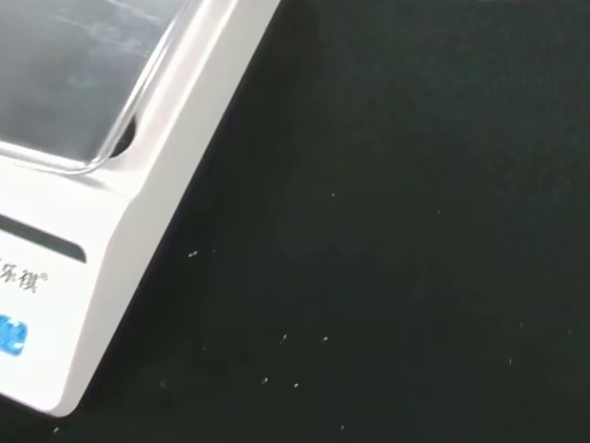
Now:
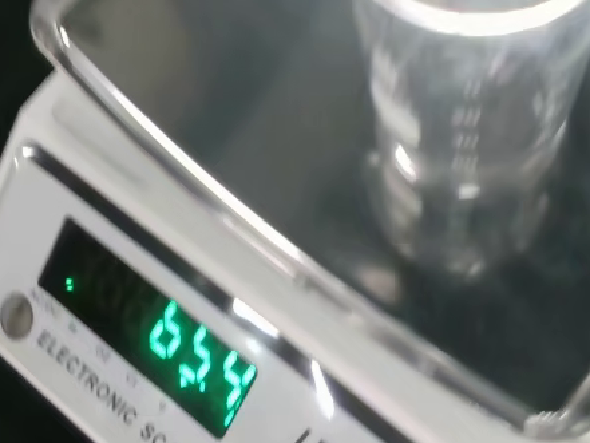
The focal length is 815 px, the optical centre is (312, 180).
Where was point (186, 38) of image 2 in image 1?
out of view
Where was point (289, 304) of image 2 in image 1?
out of view
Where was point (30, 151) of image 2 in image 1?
out of view
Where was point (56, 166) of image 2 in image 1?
out of view
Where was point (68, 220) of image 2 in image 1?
out of view
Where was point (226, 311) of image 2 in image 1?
out of view
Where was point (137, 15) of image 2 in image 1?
out of view
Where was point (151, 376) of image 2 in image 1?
out of view
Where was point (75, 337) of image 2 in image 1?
out of view
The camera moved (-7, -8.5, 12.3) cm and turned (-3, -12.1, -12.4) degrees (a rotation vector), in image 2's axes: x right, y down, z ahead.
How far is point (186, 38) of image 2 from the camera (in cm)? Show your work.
Same point in image 1: out of view, so can't triangulate
Estimated depth ≈ 22.8 cm
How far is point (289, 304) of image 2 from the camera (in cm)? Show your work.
Same point in image 1: out of view, so can't triangulate
Estimated depth ≈ 21.8 cm
